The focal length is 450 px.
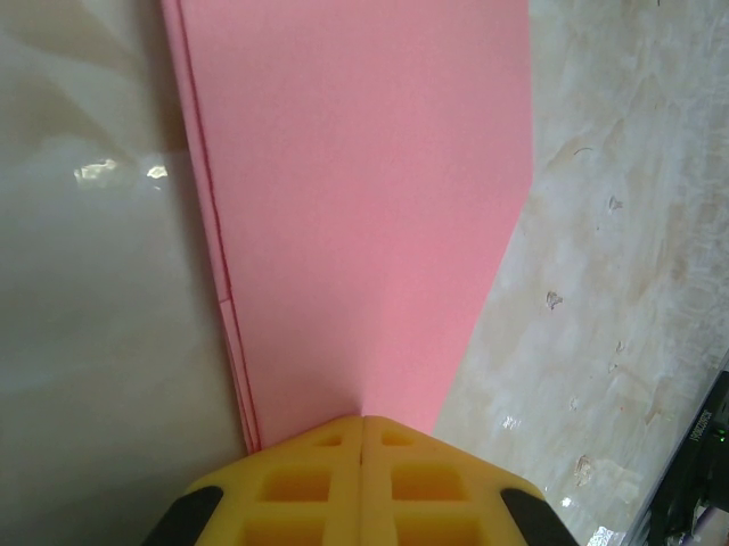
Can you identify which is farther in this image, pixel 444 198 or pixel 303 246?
pixel 444 198

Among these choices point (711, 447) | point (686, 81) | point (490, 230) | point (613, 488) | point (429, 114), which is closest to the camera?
point (429, 114)

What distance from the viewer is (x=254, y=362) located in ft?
0.235

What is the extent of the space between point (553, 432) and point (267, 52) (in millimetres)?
159

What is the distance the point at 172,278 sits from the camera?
0.062m

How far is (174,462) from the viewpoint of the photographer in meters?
0.068

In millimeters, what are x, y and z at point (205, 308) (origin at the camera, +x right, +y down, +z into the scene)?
(-22, 5, 66)

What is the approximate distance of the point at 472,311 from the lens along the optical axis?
112 millimetres

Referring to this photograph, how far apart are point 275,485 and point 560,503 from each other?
0.161 m

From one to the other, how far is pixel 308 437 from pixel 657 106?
18.3 cm

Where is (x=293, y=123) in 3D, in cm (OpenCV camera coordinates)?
(-1.0, -2.4, 6.9)

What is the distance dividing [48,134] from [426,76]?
6.4 cm

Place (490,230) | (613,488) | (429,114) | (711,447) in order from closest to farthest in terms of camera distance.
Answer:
(429,114) < (490,230) < (613,488) < (711,447)

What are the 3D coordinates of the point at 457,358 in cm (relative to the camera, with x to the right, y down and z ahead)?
(2.5, 2.1, 11.2)

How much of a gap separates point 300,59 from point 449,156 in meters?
0.040

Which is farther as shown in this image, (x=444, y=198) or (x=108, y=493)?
(x=444, y=198)

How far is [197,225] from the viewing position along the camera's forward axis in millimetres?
63

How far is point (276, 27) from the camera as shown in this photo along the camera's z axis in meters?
0.064

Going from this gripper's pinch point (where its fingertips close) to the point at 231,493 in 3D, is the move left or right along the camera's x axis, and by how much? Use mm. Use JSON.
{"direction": "left", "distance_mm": 18}

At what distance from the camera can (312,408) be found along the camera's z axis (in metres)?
0.082

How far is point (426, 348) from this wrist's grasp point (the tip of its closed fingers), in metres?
0.025

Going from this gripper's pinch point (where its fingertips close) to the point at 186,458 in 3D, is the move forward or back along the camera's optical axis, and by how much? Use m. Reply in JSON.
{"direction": "back", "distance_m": 0.025}

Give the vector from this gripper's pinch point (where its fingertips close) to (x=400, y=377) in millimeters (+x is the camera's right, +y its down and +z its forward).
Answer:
(9, -13, 3)

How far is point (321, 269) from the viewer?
7.7cm

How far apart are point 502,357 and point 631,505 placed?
0.217 meters

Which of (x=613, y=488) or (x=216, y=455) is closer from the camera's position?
(x=216, y=455)

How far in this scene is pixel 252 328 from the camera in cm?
7.0
